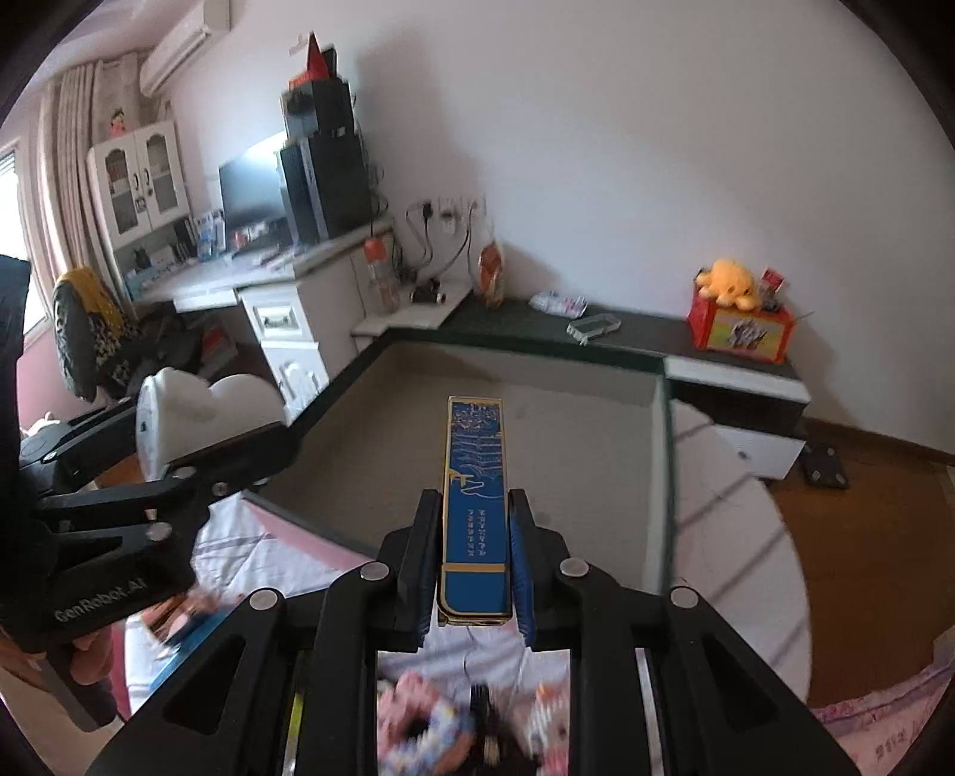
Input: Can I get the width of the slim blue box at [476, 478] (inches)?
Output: 0.7 in
